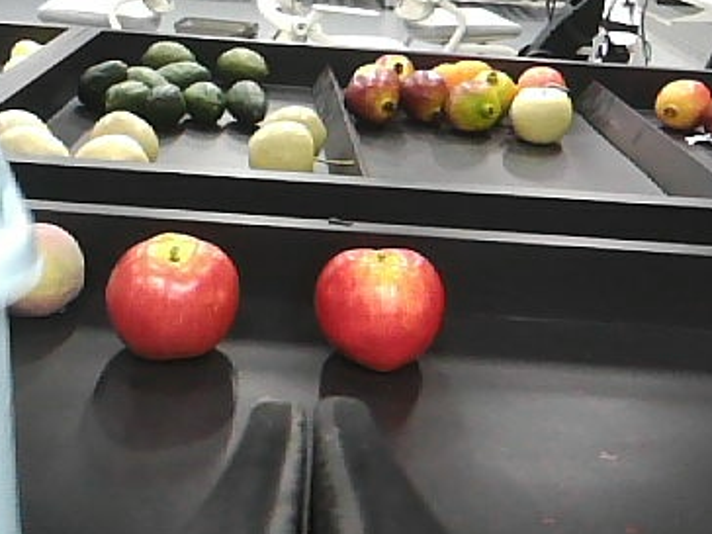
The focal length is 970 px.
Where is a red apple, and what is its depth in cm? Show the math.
Location: (380, 300)
Opposite edges: (315, 310), (443, 310)
Span in pixels = 443 - 315 = 128 px
Real span: about 9.5 cm
Distance = focal length * real span / span in pixels = 970 * 9.5 / 128 = 72.0 cm
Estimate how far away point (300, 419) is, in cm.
10.9
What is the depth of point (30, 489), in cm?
57.2
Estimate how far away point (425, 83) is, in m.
1.41
